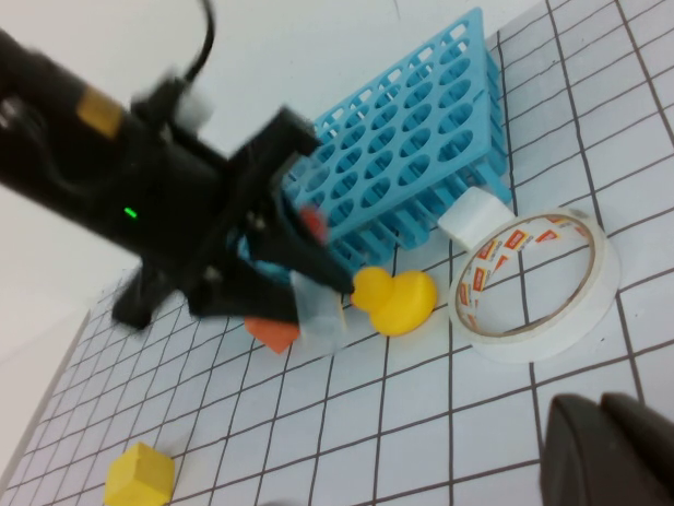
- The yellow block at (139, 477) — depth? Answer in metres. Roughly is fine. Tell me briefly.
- Roughly 0.46 m from the viewpoint.
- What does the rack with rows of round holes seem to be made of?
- Blue plastic
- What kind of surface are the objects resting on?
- They are on a white surface with a grid of black lines.
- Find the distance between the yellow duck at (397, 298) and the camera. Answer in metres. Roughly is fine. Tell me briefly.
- Depth: 0.41 m.
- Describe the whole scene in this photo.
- A dark, blurry robot gripper reaches in from the left over a white surface marked with a black grid. Around it are a blue rack with round holes, a yellow toy duck, a roll of white tape, a white block and a yellow block. Something orange-red is partly hidden behind the gripper, and another dark gripper part shows at the lower right.
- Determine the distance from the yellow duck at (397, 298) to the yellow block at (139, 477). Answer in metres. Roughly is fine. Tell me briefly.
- They're about 0.22 m apart.
